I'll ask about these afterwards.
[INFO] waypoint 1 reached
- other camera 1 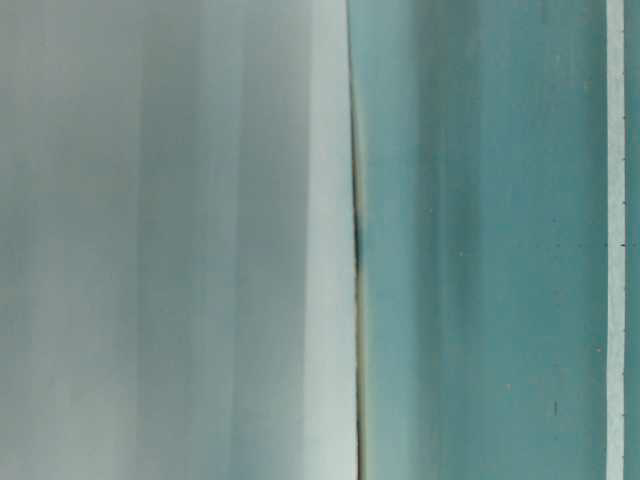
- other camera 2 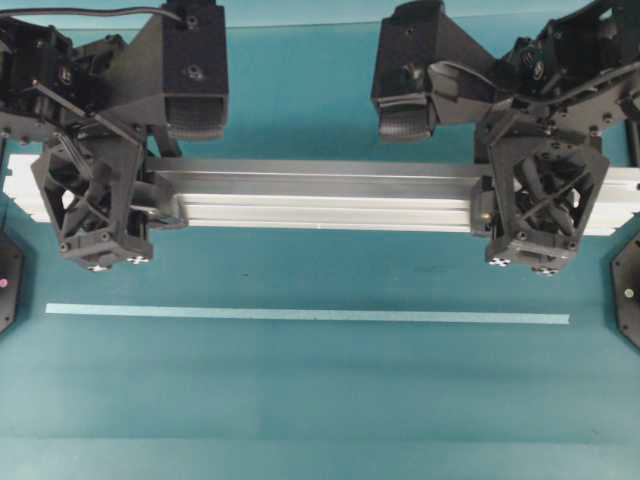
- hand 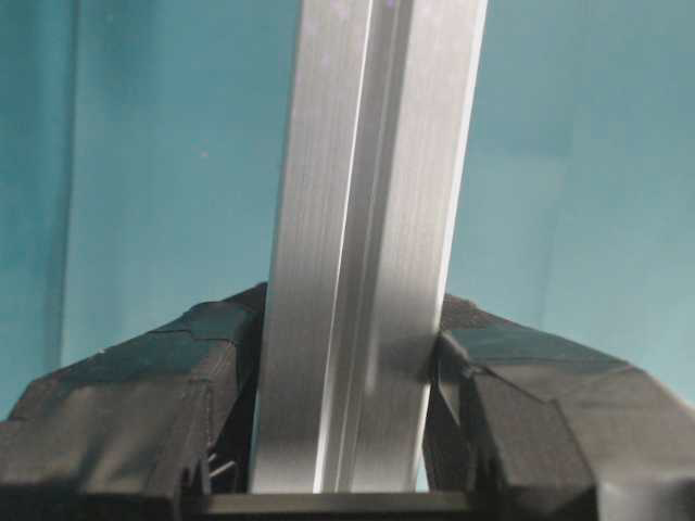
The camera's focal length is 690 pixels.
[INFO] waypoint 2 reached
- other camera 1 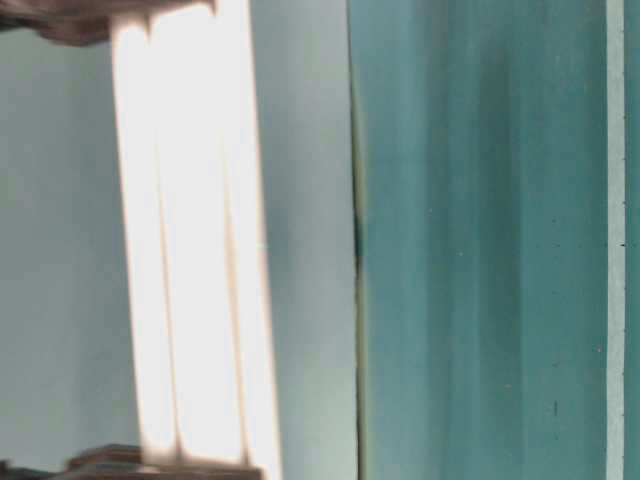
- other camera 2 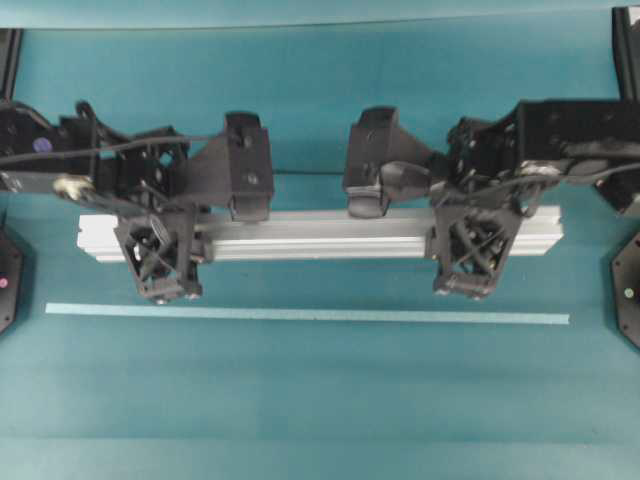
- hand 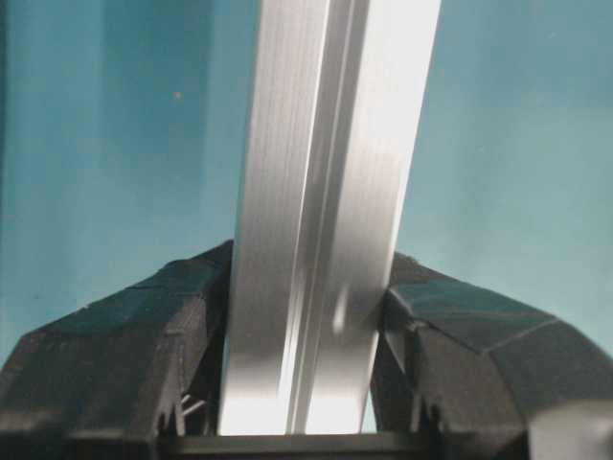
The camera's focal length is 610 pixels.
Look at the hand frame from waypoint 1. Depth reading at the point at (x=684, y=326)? 459 millimeters
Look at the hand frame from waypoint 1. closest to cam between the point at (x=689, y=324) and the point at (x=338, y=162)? the point at (x=338, y=162)
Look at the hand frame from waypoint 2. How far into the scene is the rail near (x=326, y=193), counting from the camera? 114 millimeters
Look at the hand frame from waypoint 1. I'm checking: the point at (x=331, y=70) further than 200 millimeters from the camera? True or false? false
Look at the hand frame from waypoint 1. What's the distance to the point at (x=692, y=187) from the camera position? 447 millimeters
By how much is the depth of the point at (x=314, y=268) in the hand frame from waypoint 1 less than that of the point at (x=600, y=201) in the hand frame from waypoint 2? 228 millimeters
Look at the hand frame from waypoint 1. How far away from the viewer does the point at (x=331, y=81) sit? 110 millimeters
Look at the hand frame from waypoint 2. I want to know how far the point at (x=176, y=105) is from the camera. 324 millimeters
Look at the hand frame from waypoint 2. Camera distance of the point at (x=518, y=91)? 327 millimeters
